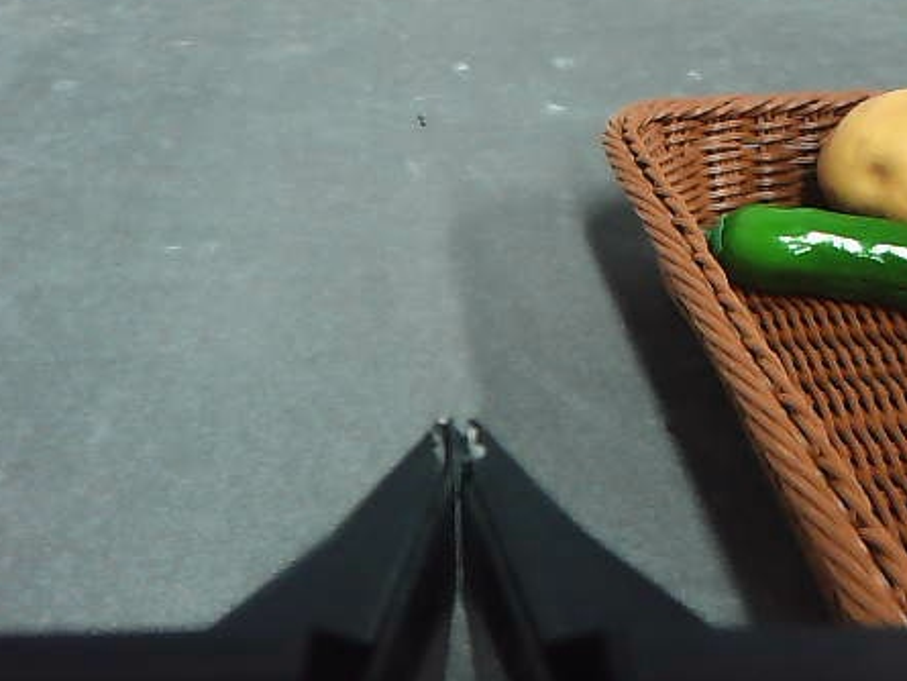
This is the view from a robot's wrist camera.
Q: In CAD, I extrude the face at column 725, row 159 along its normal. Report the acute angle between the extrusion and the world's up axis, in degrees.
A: around 71°
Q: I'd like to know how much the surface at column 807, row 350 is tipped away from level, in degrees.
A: around 1°
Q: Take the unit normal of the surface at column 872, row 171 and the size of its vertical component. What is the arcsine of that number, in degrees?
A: around 22°
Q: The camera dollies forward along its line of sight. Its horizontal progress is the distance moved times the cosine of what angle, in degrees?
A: around 38°
